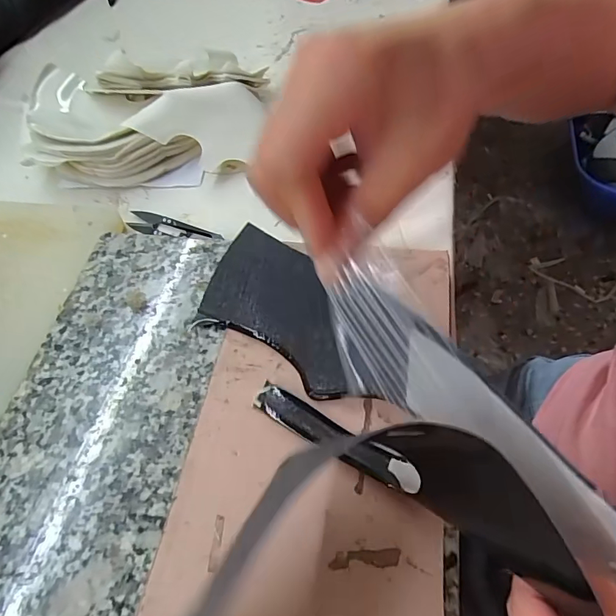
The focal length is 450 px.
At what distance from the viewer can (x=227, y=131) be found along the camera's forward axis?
42.4 cm

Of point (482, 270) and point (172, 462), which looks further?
point (482, 270)

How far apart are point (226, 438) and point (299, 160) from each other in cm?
17.1

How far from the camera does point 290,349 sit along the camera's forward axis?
0.286 metres

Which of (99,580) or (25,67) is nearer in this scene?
(99,580)

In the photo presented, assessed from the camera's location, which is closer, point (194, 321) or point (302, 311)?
point (302, 311)

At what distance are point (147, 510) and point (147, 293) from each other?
0.152 metres

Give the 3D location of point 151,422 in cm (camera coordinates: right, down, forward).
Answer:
(-9.6, 7.0, 27.6)

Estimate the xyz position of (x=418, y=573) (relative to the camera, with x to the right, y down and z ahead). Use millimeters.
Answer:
(54, 130, 221)

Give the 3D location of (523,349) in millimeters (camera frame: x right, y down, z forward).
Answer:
(524, 100, 1097)

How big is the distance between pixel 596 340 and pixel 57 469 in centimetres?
117.3

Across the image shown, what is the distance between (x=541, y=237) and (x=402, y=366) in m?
1.289

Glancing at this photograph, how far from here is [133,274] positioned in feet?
1.129

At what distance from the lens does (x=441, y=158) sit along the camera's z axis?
183 mm

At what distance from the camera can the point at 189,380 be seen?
29.0 cm

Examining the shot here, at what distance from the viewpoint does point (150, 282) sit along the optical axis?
338 mm

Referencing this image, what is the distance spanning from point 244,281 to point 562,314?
3.528 feet

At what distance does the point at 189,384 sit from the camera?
289mm

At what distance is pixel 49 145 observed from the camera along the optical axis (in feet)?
1.357

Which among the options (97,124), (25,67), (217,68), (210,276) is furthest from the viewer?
(25,67)

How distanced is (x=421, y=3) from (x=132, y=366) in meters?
0.642

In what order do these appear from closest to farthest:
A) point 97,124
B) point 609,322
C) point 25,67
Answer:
point 97,124 → point 25,67 → point 609,322

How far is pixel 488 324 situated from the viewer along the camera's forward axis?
1.139 metres
